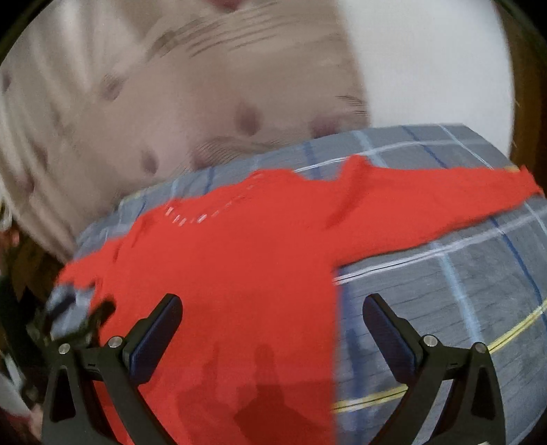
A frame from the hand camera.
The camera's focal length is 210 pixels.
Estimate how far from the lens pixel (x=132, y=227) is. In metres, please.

0.367 m

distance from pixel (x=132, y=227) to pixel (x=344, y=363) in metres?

0.426 m

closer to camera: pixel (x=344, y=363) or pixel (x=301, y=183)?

pixel (x=344, y=363)

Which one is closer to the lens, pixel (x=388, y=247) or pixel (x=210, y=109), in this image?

pixel (x=388, y=247)

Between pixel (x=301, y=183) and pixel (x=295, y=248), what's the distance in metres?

0.121 m

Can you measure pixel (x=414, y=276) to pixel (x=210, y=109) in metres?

0.428 m

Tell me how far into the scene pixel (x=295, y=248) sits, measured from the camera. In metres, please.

0.210 m

